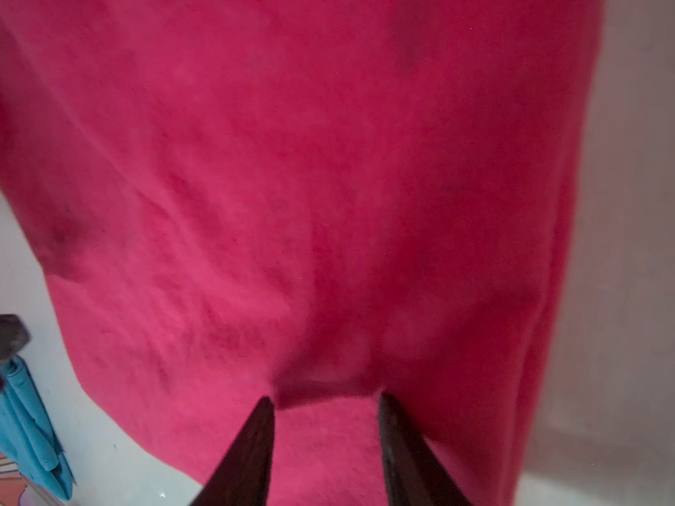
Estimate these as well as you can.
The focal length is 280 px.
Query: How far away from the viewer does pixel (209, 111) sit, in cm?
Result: 7.5 centimetres
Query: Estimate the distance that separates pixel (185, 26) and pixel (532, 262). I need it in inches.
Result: 3.9 inches
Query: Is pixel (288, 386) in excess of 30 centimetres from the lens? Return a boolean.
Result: false
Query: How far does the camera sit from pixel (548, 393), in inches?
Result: 3.0 inches
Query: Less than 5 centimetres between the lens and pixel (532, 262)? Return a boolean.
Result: false
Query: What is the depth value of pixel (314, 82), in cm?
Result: 6.5 centimetres
